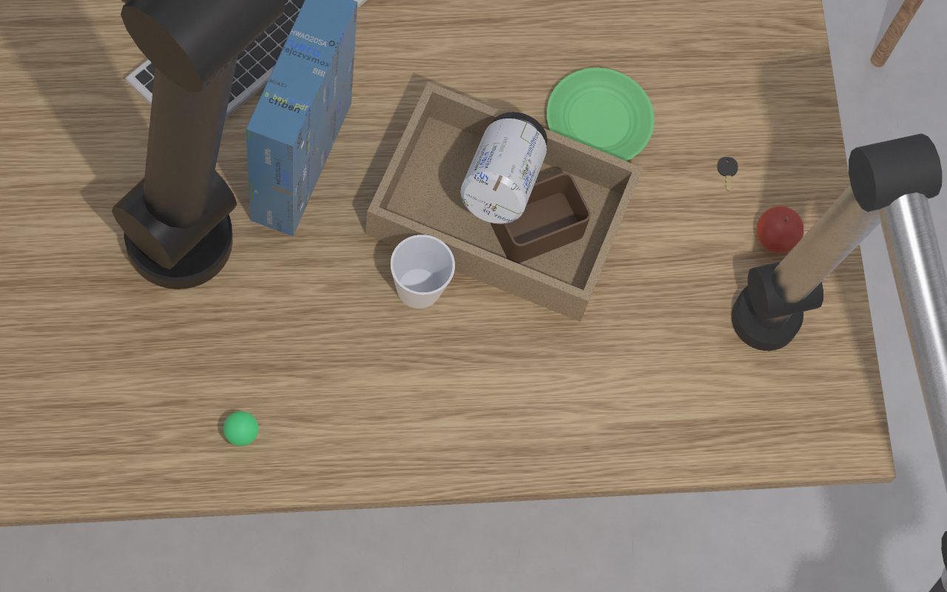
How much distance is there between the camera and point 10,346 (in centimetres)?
238.2

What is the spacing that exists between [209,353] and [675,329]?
0.595 metres

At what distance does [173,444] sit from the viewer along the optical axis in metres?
2.356

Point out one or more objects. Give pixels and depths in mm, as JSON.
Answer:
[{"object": "box", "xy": [300, 112], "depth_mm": 2231}, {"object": "bin", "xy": [545, 220], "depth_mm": 2501}]

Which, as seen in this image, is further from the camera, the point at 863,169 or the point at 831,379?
the point at 831,379

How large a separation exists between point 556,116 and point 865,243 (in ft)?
3.403

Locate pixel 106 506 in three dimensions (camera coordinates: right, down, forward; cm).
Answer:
(-44.5, 25.5, 232.1)

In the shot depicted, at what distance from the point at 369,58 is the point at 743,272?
1.881 ft

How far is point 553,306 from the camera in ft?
8.040

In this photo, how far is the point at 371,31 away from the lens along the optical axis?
8.478 feet

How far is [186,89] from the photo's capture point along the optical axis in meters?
1.800

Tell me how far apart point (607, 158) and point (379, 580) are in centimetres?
95.9

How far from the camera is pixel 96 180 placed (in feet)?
8.109

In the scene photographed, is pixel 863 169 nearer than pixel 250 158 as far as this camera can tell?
Yes

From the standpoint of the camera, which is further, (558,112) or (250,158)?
(558,112)

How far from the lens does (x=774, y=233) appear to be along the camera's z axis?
247.3cm

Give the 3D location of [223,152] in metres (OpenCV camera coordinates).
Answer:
(-0.326, -0.188, 2.502)

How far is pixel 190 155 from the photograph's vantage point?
6.746 feet
